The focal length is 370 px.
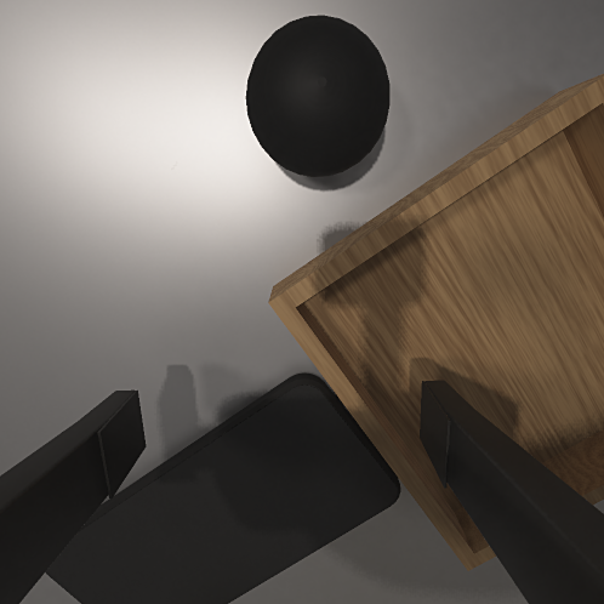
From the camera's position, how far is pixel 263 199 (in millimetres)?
137

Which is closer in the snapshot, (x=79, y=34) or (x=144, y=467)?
(x=79, y=34)

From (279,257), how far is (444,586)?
18.6cm

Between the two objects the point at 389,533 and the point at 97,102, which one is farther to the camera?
the point at 389,533

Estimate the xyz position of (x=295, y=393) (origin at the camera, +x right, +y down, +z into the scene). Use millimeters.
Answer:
(-2, 37, 151)

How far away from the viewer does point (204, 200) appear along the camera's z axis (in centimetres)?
13.7

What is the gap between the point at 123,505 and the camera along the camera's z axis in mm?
165

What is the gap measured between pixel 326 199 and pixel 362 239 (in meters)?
0.028

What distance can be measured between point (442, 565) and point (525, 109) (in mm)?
209

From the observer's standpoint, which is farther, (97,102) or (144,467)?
(144,467)

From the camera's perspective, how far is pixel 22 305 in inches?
5.83

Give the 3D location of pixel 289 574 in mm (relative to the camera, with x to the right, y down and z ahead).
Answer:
(-6, 134, 188)

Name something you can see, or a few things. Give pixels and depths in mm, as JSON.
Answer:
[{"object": "tray", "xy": [500, 303], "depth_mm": 146}, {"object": "phone", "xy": [228, 511], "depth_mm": 166}, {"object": "ball", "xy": [318, 96], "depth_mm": 89}]

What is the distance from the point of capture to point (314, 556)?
18.5cm

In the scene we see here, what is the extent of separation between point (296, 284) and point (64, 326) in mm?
99

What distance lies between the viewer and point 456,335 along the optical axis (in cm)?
15.0

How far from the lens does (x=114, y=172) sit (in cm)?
13.4

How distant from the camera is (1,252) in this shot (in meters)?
0.142
